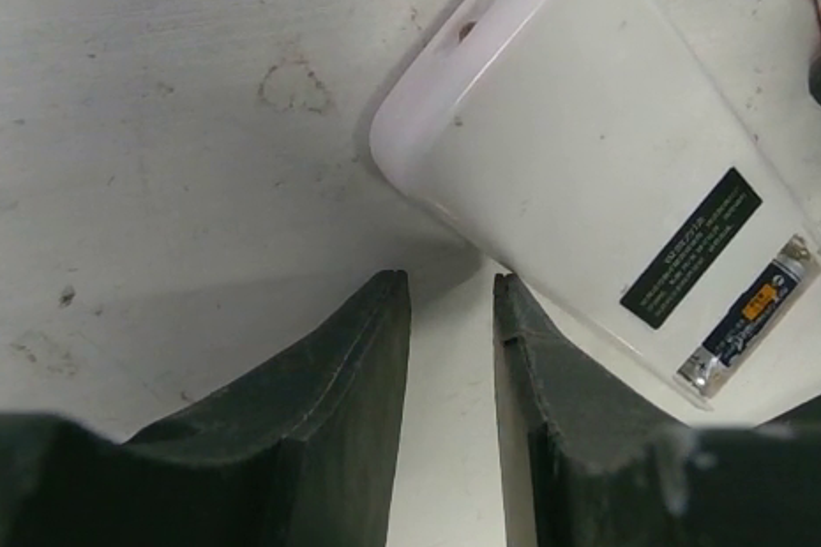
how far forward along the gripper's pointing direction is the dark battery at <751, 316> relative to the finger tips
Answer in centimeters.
Approximately 1.5 cm.
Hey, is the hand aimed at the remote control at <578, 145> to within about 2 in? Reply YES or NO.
YES.
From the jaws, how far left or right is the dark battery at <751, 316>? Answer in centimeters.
7.3 cm to the right.
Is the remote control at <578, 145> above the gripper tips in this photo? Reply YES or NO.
YES.
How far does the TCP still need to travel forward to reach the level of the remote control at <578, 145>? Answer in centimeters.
Approximately 1.1 cm.
